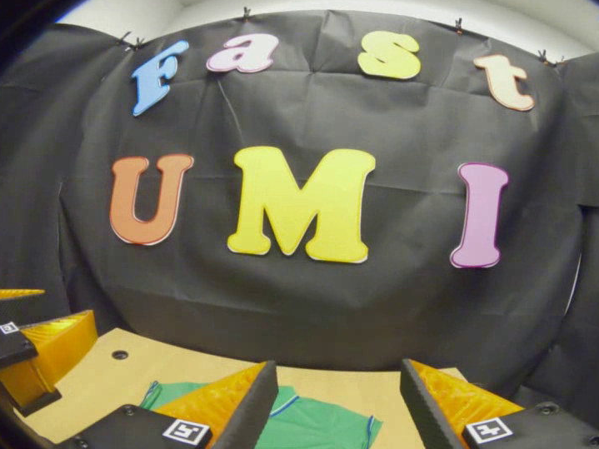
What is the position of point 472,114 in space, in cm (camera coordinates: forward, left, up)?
(63.8, -51.9, 41.3)

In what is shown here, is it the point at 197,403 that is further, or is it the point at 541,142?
the point at 541,142

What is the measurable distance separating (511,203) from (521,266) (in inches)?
8.67

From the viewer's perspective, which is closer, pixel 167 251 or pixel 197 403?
pixel 197 403

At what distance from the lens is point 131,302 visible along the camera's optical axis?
72.5cm

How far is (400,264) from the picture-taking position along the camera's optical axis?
0.64 m

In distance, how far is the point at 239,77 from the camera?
2.382 feet

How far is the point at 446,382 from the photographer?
0.09 m

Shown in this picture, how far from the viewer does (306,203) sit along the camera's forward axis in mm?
688

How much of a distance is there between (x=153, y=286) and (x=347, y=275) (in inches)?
23.13

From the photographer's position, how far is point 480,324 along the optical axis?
1.960 feet

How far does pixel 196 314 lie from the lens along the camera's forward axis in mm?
703

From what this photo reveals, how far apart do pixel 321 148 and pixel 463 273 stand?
0.55 m

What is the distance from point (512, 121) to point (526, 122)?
7.0cm

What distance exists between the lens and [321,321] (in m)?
0.67

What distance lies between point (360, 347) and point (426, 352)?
0.20m

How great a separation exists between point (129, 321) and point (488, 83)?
5.142 feet

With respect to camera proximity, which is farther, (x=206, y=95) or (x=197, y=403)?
(x=206, y=95)

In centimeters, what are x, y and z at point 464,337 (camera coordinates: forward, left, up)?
(60.8, -48.2, -37.6)

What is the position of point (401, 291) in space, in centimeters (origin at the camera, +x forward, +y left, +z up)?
(63.8, -26.4, -19.6)

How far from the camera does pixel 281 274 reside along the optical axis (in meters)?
0.68
